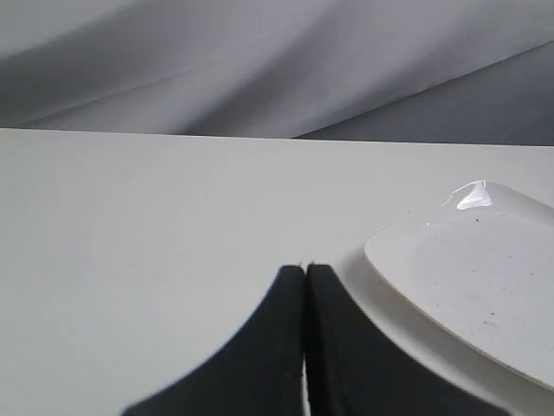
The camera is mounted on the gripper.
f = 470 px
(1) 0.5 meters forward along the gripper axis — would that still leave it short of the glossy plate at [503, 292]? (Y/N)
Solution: N
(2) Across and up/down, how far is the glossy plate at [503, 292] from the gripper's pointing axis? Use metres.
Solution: right 0.148, down 0.119
